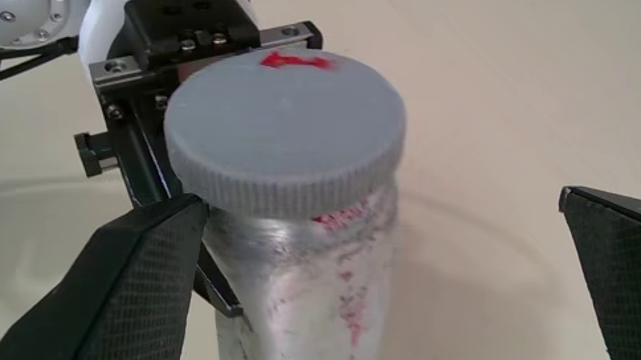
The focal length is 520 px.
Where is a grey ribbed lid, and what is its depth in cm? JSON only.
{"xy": [282, 134], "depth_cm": 10.7}
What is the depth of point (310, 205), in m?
0.10
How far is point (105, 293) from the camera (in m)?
0.06
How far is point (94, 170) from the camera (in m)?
0.18
